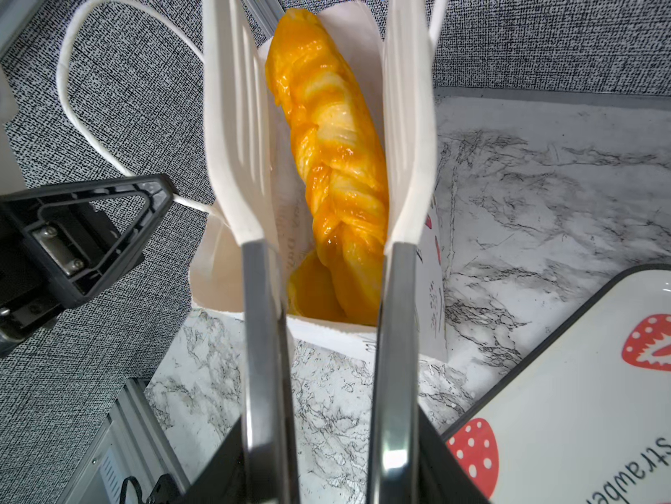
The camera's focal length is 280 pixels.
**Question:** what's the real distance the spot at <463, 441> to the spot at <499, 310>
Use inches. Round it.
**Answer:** It comes to 5 inches.

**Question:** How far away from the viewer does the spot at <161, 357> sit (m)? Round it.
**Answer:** It's about 0.64 meters away.

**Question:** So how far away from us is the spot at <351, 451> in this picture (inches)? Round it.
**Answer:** Maybe 14 inches.

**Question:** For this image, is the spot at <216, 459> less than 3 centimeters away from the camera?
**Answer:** no

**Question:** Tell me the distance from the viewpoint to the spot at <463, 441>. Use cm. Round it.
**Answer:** Its depth is about 30 centimeters.

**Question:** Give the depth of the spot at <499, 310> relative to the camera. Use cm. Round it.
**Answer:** It's about 33 centimeters away.

